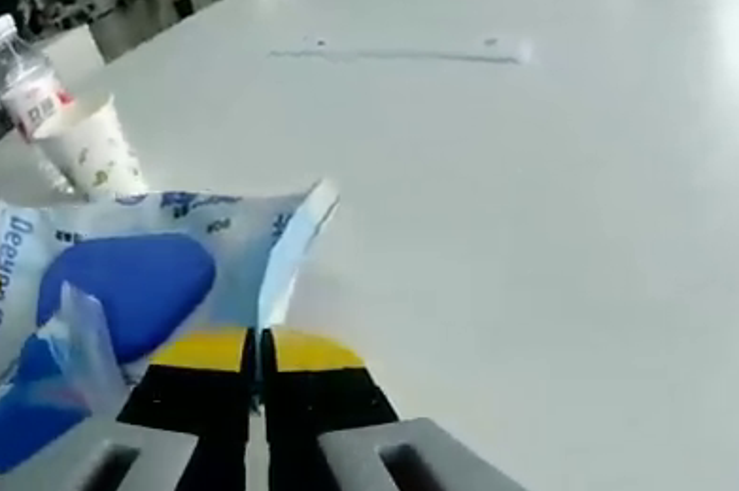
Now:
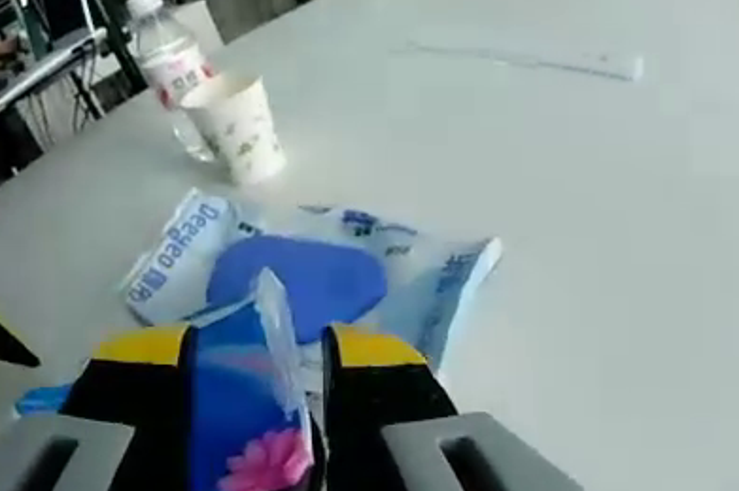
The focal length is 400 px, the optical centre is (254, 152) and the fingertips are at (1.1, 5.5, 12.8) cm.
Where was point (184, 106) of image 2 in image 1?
[37, 137]
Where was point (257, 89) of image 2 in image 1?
[109, 111]
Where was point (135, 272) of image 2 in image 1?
out of view
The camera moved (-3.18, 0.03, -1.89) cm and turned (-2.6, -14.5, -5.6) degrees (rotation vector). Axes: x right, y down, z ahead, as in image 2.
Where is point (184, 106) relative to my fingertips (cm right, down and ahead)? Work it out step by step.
Same point in image 1: (37, 137)
Lens distortion: too large to triangulate
Estimated depth ≈ 31.1 cm
Right of the camera ≈ -5.6 cm
Down from the camera ≈ -3.7 cm
Offset = (right, down, depth) − fingertips = (-5.6, -3.7, 31.1) − (1.1, 5.5, 12.8) = (-6.7, -9.2, 18.3) cm
Would closing now pinch that exact spot? no
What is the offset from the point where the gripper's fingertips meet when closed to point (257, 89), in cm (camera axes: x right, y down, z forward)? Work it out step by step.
Same point in image 1: (109, 111)
Lens distortion: too large to triangulate
Estimated depth ≈ 30.1 cm
Right of the camera = (x − centre x) × depth ÷ focal length = (257 − 254) × 30.1 ÷ 400 = 0.2 cm
Down from the camera = (y − centre y) × depth ÷ focal length = (89 − 152) × 30.1 ÷ 400 = -4.7 cm
Offset = (right, down, depth) − fingertips = (0.2, -4.7, 30.1) − (1.1, 5.5, 12.8) = (-0.9, -10.2, 17.3) cm
Would closing now pinch that exact spot? no
